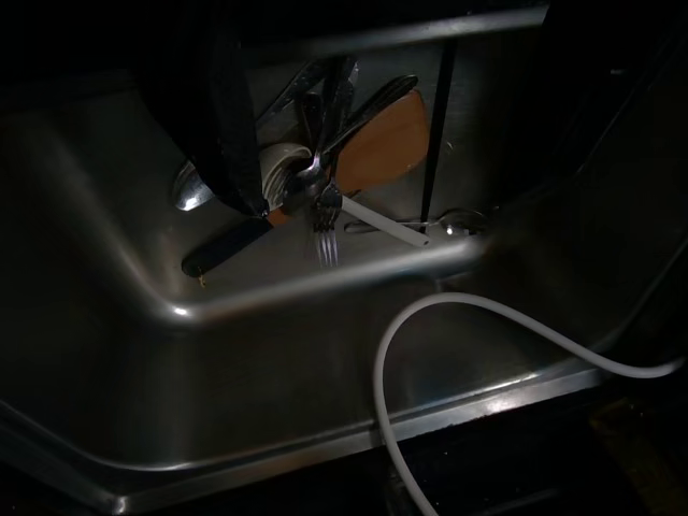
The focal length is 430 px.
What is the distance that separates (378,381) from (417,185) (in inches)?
8.28

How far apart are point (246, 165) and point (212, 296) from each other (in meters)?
0.421

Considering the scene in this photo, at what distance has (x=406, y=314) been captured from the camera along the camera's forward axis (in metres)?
0.454

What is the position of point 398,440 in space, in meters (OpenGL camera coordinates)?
(0.053, -0.169, -0.412)

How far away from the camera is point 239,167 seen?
9.3 centimetres

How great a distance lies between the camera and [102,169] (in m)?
0.371

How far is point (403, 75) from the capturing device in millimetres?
379

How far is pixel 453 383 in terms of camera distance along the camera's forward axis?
429 mm

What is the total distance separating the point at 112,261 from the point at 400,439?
0.330 m

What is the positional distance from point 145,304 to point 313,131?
0.843ft

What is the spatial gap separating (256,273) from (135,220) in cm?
13.7

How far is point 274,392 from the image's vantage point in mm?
431

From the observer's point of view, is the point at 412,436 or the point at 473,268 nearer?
the point at 412,436

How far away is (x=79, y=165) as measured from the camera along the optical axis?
1.179 ft

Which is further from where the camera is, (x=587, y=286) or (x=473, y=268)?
(x=473, y=268)

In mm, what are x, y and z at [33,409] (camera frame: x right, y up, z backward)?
(-205, -95, -280)

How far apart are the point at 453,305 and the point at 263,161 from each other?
263mm

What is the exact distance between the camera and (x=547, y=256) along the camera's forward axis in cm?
45.9

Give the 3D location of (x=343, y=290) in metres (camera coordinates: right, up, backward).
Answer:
(0.000, -0.030, -0.510)

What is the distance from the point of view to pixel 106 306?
0.407 meters
